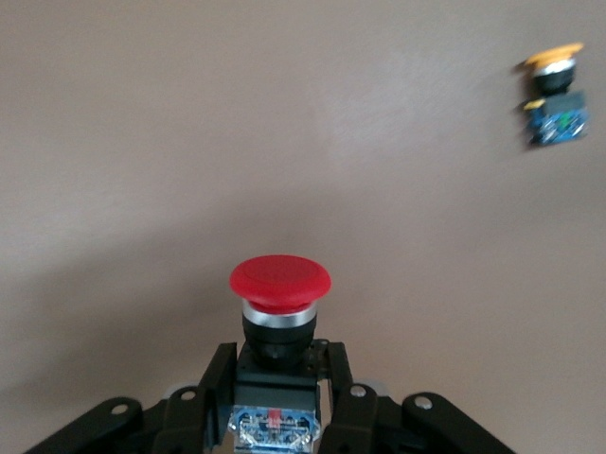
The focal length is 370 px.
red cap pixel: (281, 283)
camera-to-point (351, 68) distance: 33 cm.
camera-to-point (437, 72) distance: 33 cm.
